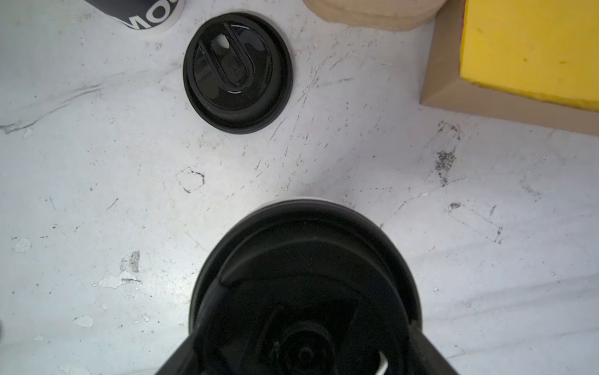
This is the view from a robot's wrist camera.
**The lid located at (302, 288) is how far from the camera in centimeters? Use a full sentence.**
In this image, the depth of the lid located at (302, 288) is roughly 8.0 cm.

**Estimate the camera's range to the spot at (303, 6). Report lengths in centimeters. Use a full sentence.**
The spot at (303, 6) has a depth from the camera of 21.6 cm.

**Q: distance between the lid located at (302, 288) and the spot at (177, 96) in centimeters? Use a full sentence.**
A string stretched from the lid located at (302, 288) to the spot at (177, 96) would measure 20.5 cm.

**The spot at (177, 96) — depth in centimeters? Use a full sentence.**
The spot at (177, 96) lies at roughly 22.4 cm from the camera.

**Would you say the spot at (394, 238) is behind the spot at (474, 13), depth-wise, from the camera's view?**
Yes.

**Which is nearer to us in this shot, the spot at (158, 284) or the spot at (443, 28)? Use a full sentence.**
Of the spot at (443, 28) and the spot at (158, 284), the one nearer the lens is the spot at (443, 28).

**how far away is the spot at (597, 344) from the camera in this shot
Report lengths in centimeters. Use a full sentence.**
The range from the camera to the spot at (597, 344) is 21.7 cm.

